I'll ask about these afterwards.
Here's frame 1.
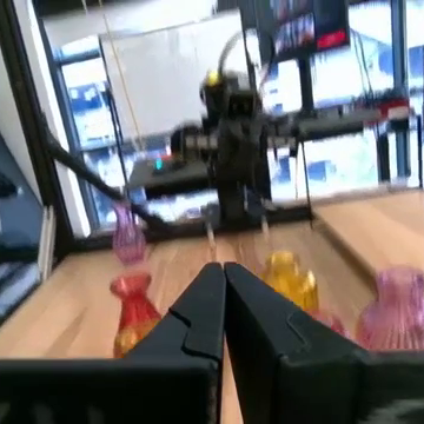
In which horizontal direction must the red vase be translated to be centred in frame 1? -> right
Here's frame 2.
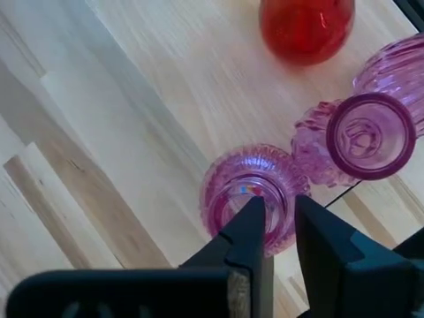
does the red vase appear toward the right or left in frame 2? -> right
